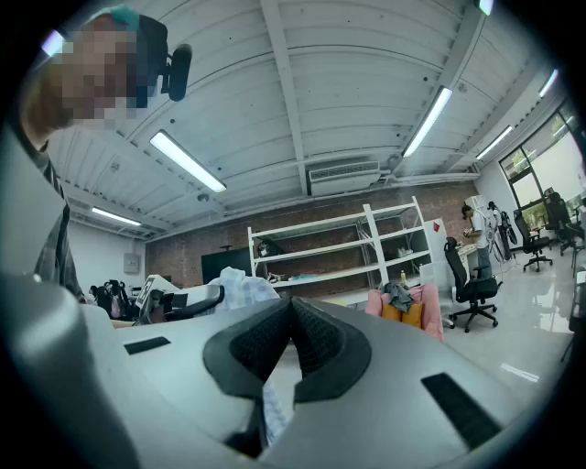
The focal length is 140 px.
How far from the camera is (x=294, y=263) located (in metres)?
2.764

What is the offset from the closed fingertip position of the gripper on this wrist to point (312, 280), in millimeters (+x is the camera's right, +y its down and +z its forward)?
(307, 675, 1889)

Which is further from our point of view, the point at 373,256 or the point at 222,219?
the point at 222,219

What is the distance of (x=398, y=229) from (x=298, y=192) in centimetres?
238.9

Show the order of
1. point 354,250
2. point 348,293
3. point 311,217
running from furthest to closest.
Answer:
point 311,217 > point 354,250 > point 348,293

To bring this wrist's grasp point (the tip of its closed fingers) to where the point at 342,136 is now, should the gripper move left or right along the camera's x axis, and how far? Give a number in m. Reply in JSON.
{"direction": "right", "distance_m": 0.759}

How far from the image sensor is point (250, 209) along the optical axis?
3.035 meters

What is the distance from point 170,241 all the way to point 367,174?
215.90 inches

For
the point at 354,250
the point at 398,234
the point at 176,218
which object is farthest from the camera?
the point at 176,218

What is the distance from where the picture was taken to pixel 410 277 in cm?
210.5

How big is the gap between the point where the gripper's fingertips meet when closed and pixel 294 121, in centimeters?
174.4

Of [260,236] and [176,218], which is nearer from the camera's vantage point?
[260,236]

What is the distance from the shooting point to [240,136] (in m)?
1.525

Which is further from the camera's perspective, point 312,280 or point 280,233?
point 280,233

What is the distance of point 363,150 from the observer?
2011 millimetres

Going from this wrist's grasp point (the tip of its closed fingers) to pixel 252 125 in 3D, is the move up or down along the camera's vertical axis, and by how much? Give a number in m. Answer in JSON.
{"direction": "up", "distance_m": 1.365}

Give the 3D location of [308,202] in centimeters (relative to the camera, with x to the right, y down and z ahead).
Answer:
(34.3, -65.3, 301.5)

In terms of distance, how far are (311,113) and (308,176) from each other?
121.8cm

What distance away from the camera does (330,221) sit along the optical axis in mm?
2154

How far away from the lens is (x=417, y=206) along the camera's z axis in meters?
1.945

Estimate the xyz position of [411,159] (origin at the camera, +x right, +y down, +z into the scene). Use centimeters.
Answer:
(263.3, -160.6, 228.8)

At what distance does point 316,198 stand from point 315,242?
3.004 feet

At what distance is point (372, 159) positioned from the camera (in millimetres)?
2307

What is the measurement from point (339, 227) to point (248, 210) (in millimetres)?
2017

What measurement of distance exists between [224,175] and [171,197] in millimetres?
1477

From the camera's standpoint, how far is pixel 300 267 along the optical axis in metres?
2.730

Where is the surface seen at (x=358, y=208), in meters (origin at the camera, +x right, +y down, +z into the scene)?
(1.429, -0.519, 2.814)
